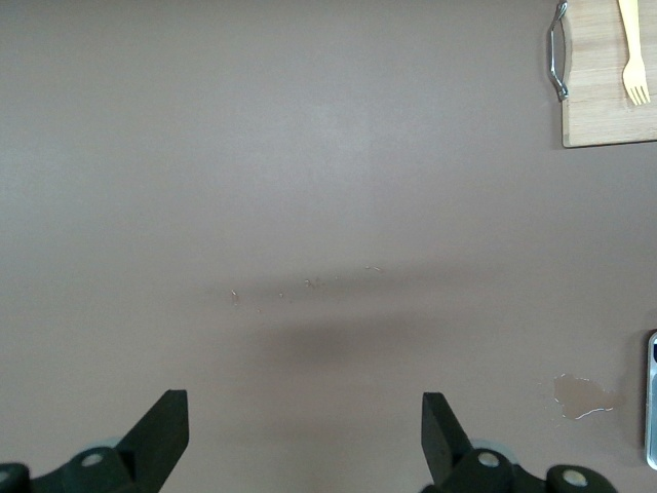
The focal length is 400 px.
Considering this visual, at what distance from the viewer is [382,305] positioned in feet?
1.81

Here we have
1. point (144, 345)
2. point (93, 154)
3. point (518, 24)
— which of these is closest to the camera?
point (518, 24)

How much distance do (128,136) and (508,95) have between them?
50.2 centimetres

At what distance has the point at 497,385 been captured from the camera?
0.56 metres

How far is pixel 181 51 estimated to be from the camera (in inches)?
20.15

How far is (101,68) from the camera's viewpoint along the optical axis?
517 millimetres

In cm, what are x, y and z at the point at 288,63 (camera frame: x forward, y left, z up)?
(51.1, 5.5, 24.2)

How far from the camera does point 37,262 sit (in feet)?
1.82

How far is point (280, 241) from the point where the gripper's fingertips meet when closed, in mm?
390

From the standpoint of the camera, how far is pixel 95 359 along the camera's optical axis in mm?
572

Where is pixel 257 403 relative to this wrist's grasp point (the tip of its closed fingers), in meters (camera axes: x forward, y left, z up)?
(0.410, 0.098, -0.158)

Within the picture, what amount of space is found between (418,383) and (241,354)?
25.4cm

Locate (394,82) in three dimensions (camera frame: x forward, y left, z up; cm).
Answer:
(51.1, -8.1, 21.7)

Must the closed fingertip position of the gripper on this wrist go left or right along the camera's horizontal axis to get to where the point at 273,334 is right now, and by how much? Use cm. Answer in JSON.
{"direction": "left", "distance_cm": 7.1}

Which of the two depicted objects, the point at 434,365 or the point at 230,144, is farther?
the point at 434,365

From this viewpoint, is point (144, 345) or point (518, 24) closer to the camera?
point (518, 24)

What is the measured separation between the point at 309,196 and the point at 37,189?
1.226ft

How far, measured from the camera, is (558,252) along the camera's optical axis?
0.54 metres

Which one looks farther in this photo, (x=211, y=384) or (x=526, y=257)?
(x=211, y=384)

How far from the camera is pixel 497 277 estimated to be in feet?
1.78

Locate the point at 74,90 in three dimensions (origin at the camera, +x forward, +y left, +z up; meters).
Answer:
(0.521, 0.340, 0.212)

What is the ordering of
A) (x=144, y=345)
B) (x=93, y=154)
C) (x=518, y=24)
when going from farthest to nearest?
(x=144, y=345)
(x=93, y=154)
(x=518, y=24)

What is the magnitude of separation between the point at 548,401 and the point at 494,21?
520 mm

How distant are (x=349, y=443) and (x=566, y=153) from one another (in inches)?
19.68

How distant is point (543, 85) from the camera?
50.7cm

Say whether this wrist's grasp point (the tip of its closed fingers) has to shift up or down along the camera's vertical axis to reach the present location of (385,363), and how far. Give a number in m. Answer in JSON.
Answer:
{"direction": "down", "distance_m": 0.096}

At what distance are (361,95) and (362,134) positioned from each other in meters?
0.05
